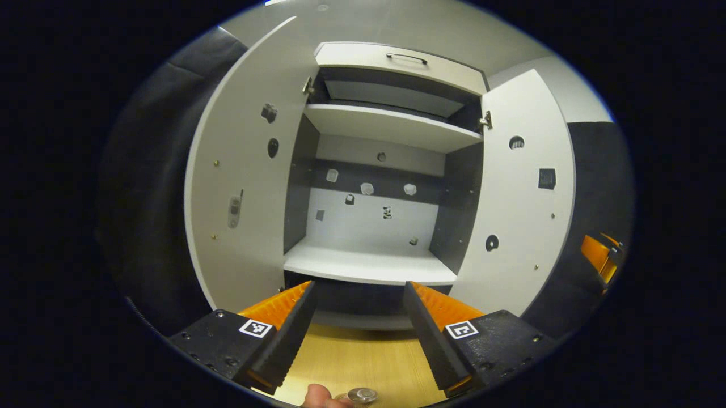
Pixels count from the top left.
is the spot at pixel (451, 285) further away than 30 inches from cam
no

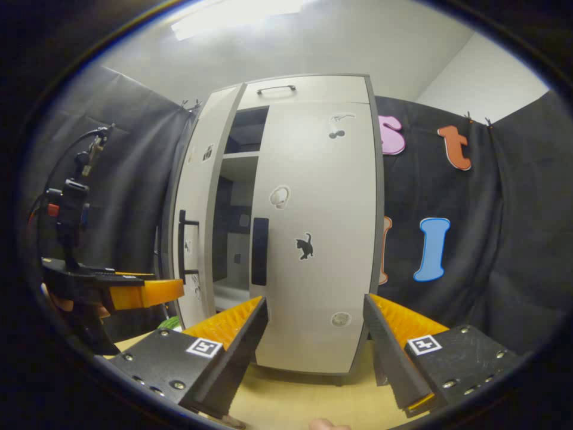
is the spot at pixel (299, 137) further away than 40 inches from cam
no

